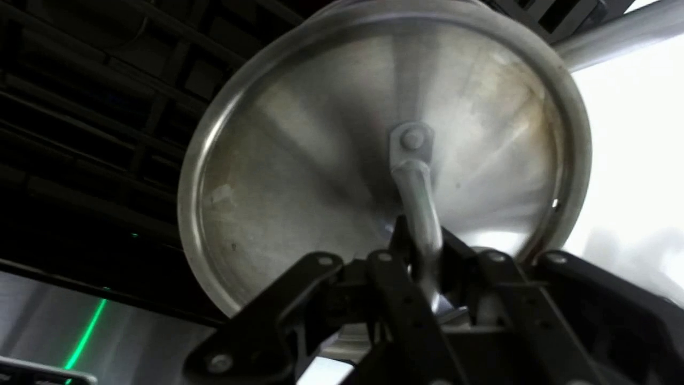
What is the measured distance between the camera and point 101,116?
0.331 meters

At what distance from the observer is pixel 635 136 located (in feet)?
1.393

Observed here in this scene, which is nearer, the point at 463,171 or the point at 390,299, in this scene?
the point at 390,299

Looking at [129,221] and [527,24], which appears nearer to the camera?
[527,24]

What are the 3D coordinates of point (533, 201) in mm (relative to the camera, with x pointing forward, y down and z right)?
(179, 3, 87)

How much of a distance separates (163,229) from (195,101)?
0.146 meters

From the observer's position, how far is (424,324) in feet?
0.288

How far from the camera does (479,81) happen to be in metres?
0.151

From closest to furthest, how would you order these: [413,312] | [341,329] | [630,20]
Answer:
[413,312] → [341,329] → [630,20]

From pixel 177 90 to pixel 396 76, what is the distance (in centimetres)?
23.5

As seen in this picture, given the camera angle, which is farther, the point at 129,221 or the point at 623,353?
the point at 129,221

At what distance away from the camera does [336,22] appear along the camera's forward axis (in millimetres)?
139

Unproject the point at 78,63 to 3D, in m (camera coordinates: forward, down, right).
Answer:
(0.310, -0.103, -0.210)

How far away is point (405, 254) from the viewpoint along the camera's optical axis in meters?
0.126

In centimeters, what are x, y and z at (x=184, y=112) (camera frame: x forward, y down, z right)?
(34.1, -7.1, -13.9)

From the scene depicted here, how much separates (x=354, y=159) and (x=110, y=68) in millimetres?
257

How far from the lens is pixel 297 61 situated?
0.147m

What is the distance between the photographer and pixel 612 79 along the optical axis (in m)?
0.385

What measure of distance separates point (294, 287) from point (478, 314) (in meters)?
0.050

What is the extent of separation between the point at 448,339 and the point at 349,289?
3.6cm

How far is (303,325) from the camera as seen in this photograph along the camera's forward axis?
0.099 metres

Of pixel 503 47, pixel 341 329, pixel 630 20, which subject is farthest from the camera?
pixel 630 20

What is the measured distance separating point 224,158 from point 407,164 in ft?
0.245
